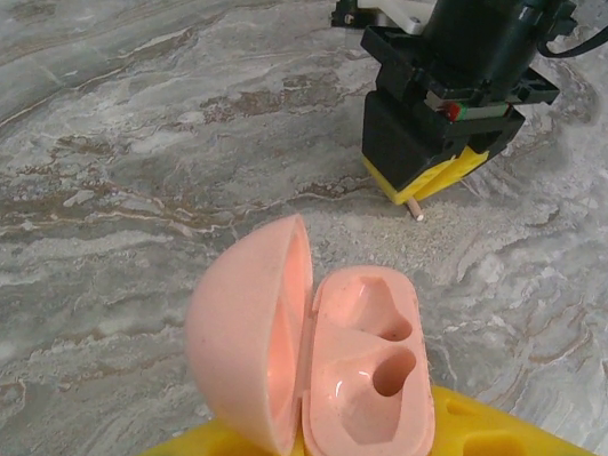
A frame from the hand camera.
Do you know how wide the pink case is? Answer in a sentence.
Width-wise, the pink case comes in at 1.6 inches.
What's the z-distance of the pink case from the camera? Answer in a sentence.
The pink case sits 2.6 inches from the camera.
